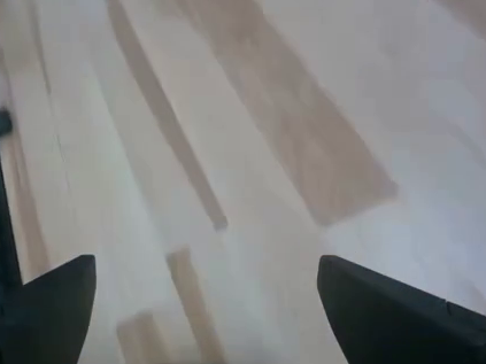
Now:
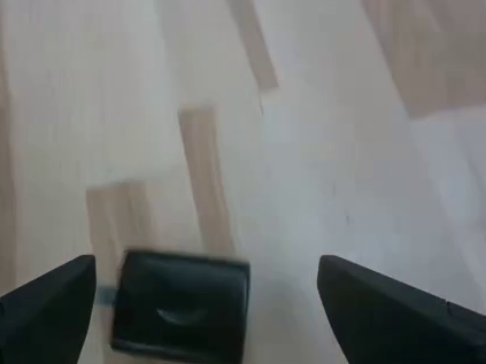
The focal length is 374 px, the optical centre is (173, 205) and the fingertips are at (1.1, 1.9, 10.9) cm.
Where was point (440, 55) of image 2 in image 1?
[334, 175]
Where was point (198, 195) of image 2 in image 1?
[190, 316]
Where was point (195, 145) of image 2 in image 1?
[181, 278]
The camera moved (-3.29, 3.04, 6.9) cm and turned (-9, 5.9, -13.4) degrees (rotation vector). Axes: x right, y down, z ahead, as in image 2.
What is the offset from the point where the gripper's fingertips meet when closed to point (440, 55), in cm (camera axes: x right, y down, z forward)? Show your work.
Match in image 1: (334, 175)
Lens distortion: small
Without the rotation = (334, 175) rotated by (9, -5.9, 13.4) degrees = (302, 151)
Shift in x = 302 - 440 = -138 px
Pixels from centre = 302 - 173 = 129 px
Depth = (focal length * move right - pixels from centre * move ahead) / shift = (374 * (-3.29) - 129 * 6.9) / (-138) = (-1230.46 - 890.1) / (-138) = -2120.56 / (-138) = 15.4 cm
Right of the camera: about 11.2 cm
Down from the camera: about -6.3 cm
From the fingertips = (right, down, depth) - fingertips = (11.2, -6.3, 15.4) - (1.1, 1.9, 10.9) = (10.1, -8.2, 4.5) cm
If I closed now, would that point be between the fingertips? no
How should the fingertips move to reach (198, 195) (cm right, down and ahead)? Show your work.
Match in image 1: (190, 316)
Lens distortion: small
Without the rotation = (190, 316) rotated by (9, -5.9, 13.4) degrees = (133, 252)
Shift in x = 133 - 198 = -65 px
Pixels from centre = 133 - 173 = -40 px
Depth = (focal length * move right - pixels from centre * move ahead) / shift = (374 * (-3.29) - (-40) * 6.9) / (-65) = (-1230.46 - (-276)) / (-65) = -954.46 / (-65) = 14.7 cm
Right of the camera = (x - centre x) * depth / focal length = (198 - 173) * 14.7 / 374 = 1.0 cm
Down from the camera = (y - centre y) * depth / focal length = (195 - 205) * 14.7 / 374 = -0.4 cm
From the fingertips = (right, down, depth) - fingertips = (1.0, -0.4, 14.7) - (1.1, 1.9, 10.9) = (-0.1, -2.3, 3.8) cm
If I closed now, would that point be between the fingertips? no
